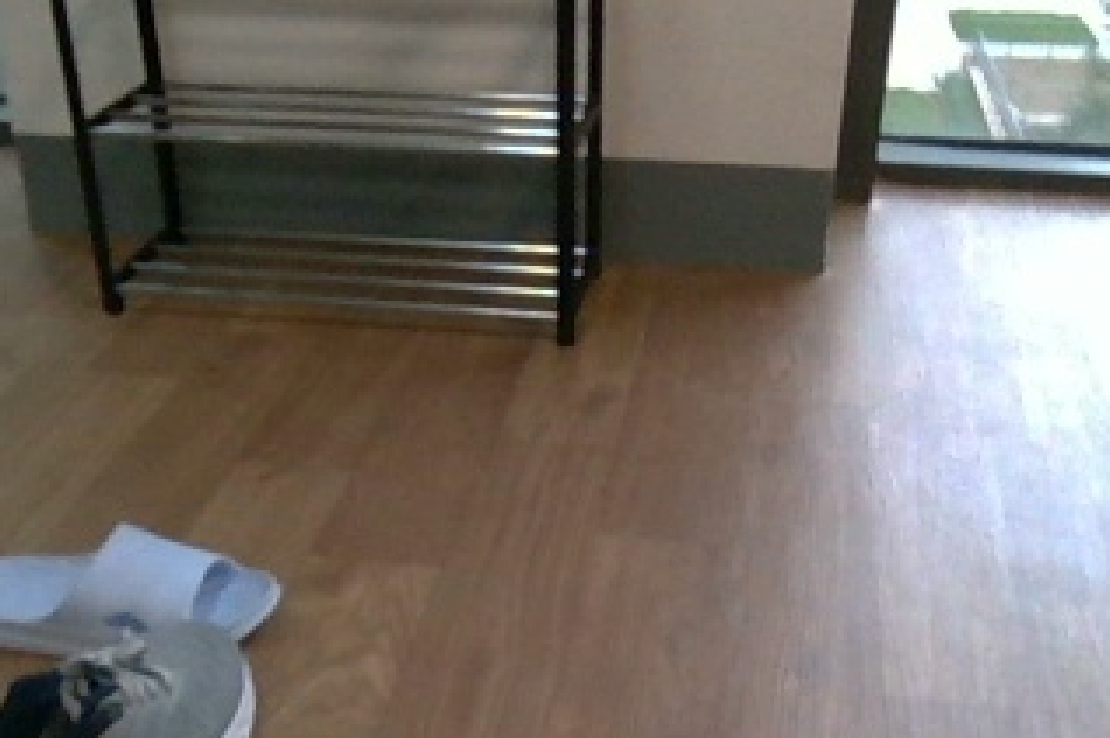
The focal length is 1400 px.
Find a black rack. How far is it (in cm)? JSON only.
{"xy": [502, 278], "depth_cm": 156.8}
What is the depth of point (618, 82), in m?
1.477
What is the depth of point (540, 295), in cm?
151.6
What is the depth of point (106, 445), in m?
1.231
